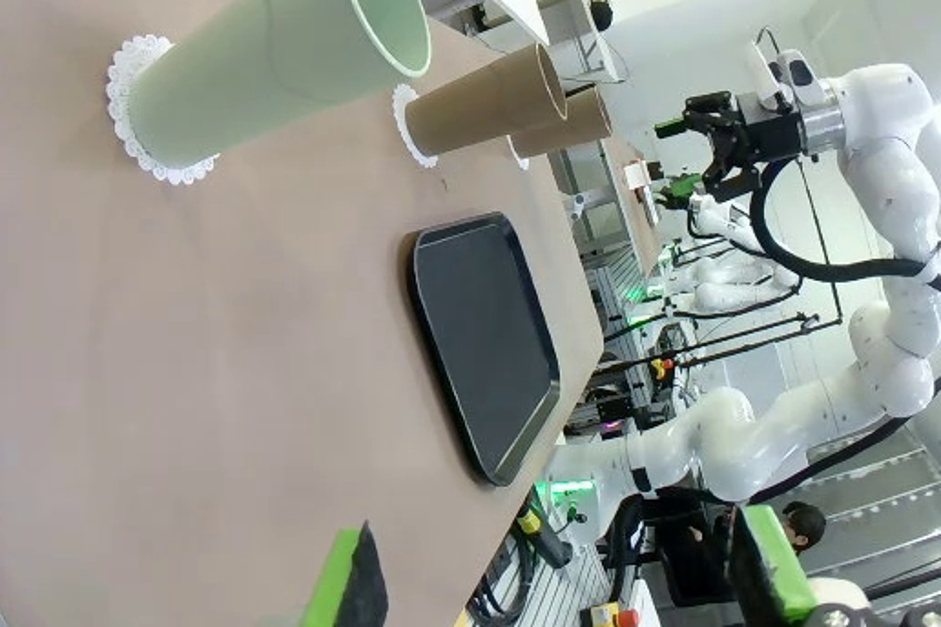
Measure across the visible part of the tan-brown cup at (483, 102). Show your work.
Physical span ≈ 7.7 cm
Endpoints: (473, 71), (495, 137)
Span in the image = √((495 − 473)² + (137 − 71)²) = 70 px
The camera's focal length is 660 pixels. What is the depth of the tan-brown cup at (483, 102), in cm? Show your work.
Depth = focal length × physical span ÷ span in the image = 660 × 7.7 ÷ 70 = 72.6 cm
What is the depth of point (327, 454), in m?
0.405
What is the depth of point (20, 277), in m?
0.212
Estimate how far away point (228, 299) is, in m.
0.351
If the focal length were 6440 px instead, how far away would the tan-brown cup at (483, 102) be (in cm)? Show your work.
Depth = focal length × physical span ÷ span in the image = 6440 × 7.7 ÷ 70 = 708.4 cm
